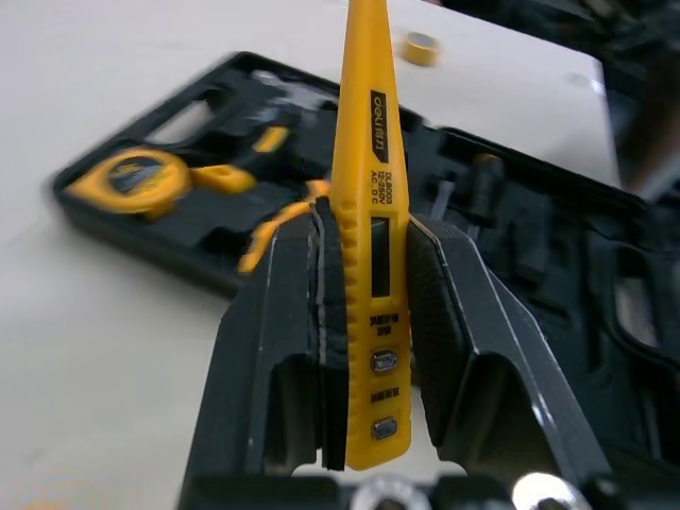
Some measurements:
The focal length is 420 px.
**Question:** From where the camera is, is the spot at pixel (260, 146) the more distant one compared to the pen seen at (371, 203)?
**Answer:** yes

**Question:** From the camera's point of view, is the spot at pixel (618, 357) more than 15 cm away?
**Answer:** yes

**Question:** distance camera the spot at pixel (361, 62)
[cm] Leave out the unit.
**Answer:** 9.8

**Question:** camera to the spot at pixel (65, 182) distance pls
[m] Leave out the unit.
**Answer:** 0.244

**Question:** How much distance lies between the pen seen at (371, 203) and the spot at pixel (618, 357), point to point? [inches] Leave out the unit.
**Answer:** 9.7

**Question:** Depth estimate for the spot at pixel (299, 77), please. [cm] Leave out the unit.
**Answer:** 36.2

